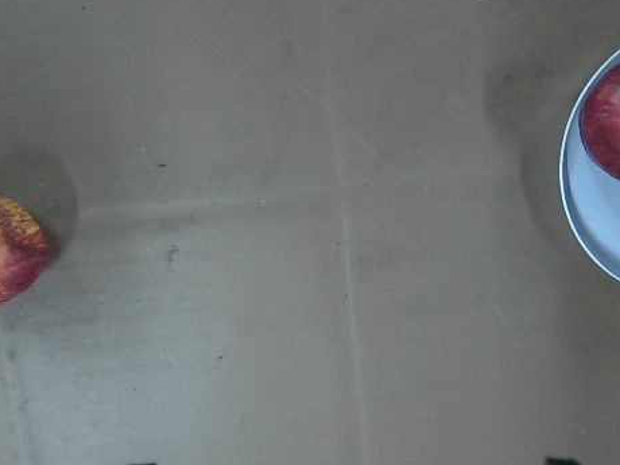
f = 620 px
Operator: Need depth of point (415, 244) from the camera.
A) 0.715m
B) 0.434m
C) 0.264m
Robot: B
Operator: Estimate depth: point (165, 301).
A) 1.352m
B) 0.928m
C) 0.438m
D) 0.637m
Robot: C
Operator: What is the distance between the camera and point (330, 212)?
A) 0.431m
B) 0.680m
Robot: A
